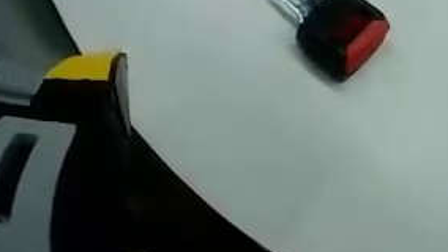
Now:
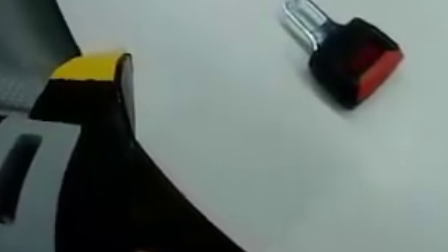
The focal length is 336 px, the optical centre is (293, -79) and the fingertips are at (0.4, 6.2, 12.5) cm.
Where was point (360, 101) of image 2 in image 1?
[350, 73]
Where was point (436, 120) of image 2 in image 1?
[429, 92]
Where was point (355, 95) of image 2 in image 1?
[344, 66]
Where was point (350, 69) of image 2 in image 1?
[336, 39]
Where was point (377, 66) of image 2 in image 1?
[364, 37]
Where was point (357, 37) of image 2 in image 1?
[342, 8]
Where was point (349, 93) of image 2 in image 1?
[337, 64]
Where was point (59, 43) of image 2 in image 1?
[55, 37]
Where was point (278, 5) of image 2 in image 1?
out of view
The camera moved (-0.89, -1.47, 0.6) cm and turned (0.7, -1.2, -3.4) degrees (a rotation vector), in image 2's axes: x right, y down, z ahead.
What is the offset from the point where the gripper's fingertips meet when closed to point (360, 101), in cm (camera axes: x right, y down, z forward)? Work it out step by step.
In image 1: (350, 73)
Lens distortion: too large to triangulate
Depth by eye ≈ 19.9 cm
Right of the camera ≈ 4.5 cm
Down from the camera ≈ 12.1 cm
Offset = (right, down, depth) − fingertips = (4.5, 12.1, 19.9) − (0.4, 6.2, 12.5) = (4.1, 5.9, 7.4) cm
Between the fingers? no
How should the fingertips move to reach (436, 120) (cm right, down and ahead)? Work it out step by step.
In image 1: (429, 92)
Lens distortion: too large to triangulate
Depth by eye ≈ 19.6 cm
Right of the camera ≈ 10.4 cm
Down from the camera ≈ 14.5 cm
Offset = (right, down, depth) − fingertips = (10.4, 14.5, 19.6) − (0.4, 6.2, 12.5) = (10.0, 8.3, 7.1) cm
Between the fingers? no
